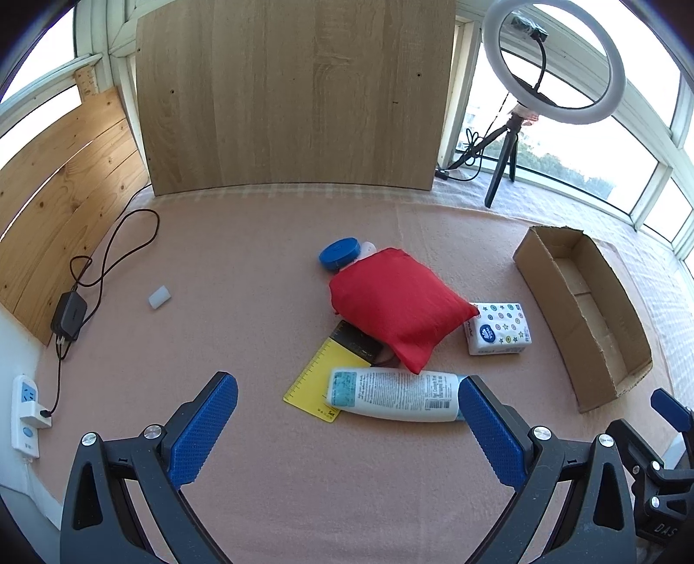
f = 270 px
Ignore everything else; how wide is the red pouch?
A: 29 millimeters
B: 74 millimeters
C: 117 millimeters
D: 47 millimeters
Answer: C: 117 millimeters
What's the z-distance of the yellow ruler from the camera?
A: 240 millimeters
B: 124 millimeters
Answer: A: 240 millimeters
